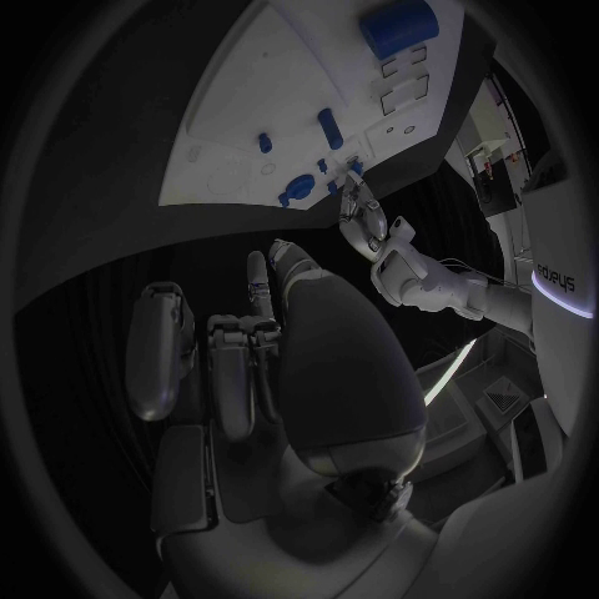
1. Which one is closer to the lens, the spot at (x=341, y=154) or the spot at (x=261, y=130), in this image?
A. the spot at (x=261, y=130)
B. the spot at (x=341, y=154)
A. the spot at (x=261, y=130)
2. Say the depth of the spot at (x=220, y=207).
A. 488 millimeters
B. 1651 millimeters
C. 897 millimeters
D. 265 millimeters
D. 265 millimeters
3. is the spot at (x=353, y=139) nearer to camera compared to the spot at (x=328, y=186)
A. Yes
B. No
A. Yes
